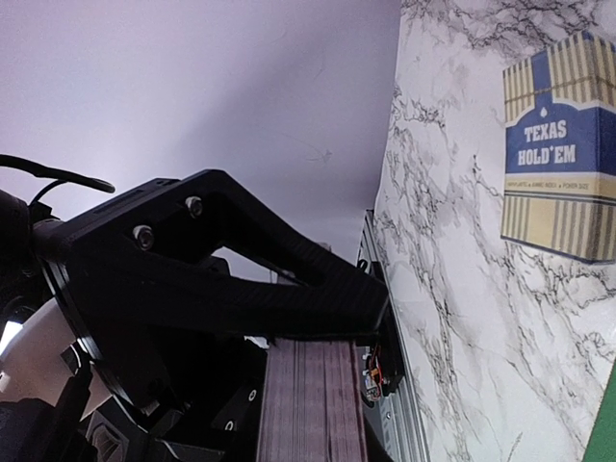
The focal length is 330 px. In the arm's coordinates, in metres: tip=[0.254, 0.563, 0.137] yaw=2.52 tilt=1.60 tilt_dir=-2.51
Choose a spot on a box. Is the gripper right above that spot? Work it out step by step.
Box: pixel (561, 90)
Spot straight below the gripper: (587, 369)
Error right in the picture ≈ 0.113 m, ignoring height (the point only appears left of the landing spot because of the viewpoint)
Error up in the picture ≈ 0.019 m
Picture right, in the arm's axes = (cos(yaw), sin(yaw)) = (cos(2.52), sin(2.52)) = (-0.813, 0.582)
Picture up, in the arm's axes = (-sin(yaw), cos(yaw)) = (-0.582, -0.813)
Move = error right × picture right + error up × picture up = 0.113 × (-0.813, 0.582) + 0.019 × (-0.582, -0.813) = (-0.103, 0.050) m
New position = tip + move = (0.254, 0.563) + (-0.103, 0.050) = (0.151, 0.613) m
Length of the move = √((-0.103)² + 0.050²) = 0.114 m
Lined up (within 0.02 m)? 0.114 ≥ 0.02, so no
